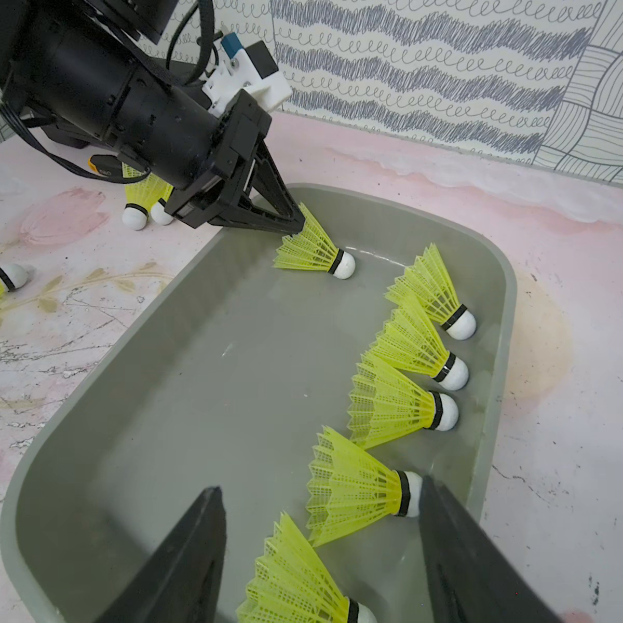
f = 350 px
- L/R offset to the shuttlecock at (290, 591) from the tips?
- 1.6 centimetres left
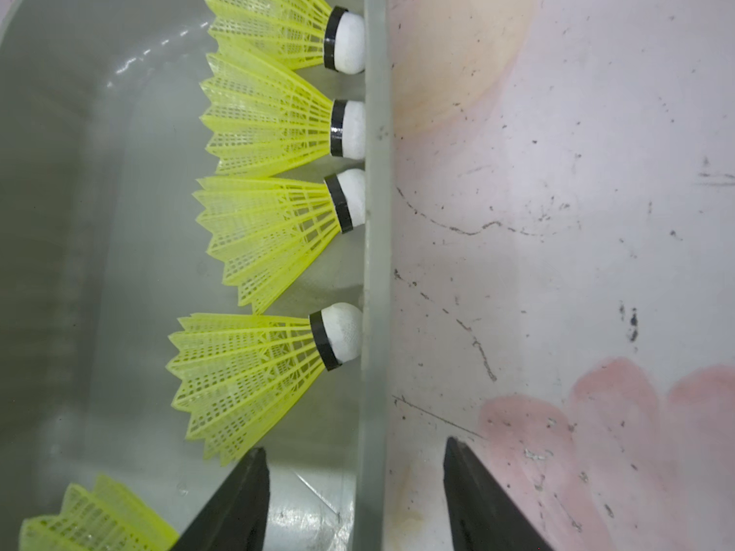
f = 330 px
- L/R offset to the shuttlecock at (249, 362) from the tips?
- 4.4 centimetres left
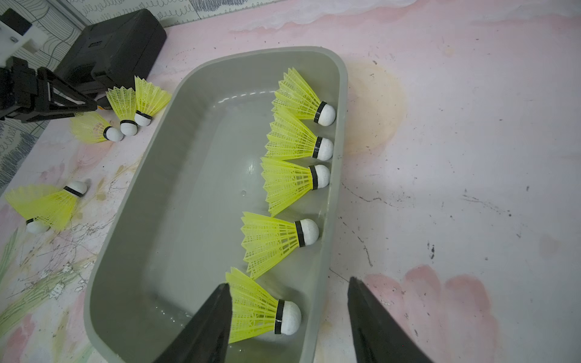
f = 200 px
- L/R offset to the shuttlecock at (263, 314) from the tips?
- 2.3 centimetres left
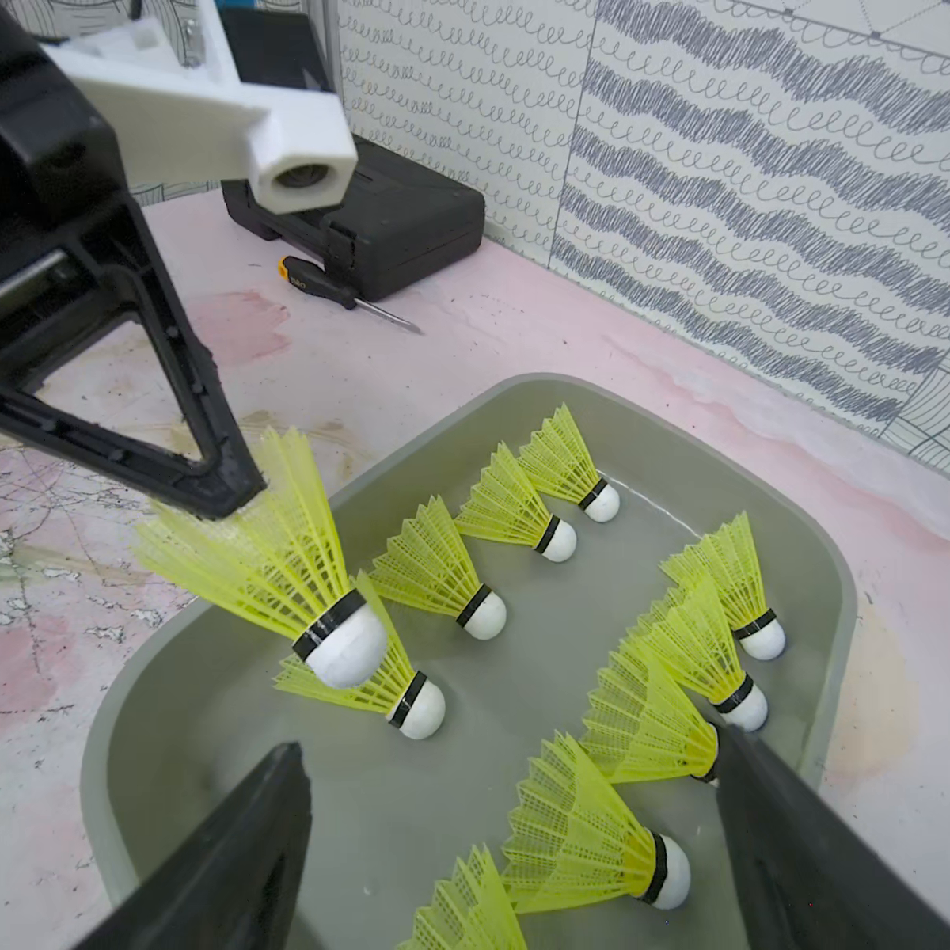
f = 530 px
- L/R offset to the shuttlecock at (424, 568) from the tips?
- 4.9 centimetres left
